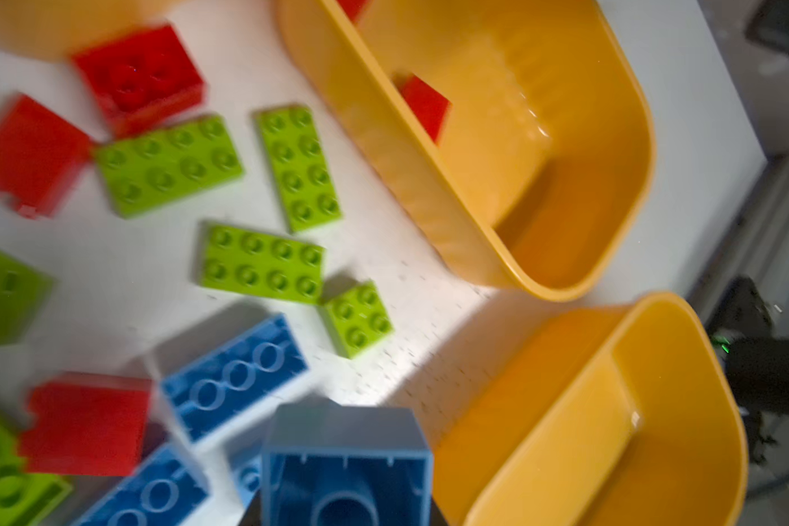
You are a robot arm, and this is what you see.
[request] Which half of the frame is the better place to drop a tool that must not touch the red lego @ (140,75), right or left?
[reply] Right
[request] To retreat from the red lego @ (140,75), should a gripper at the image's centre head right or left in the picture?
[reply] Right
